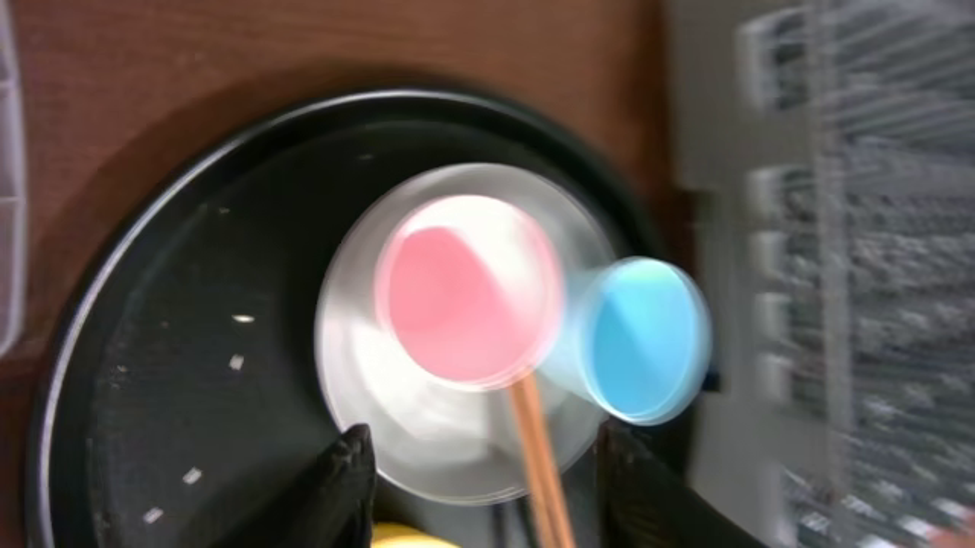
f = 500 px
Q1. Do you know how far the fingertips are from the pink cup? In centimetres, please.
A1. About 11.5 cm.

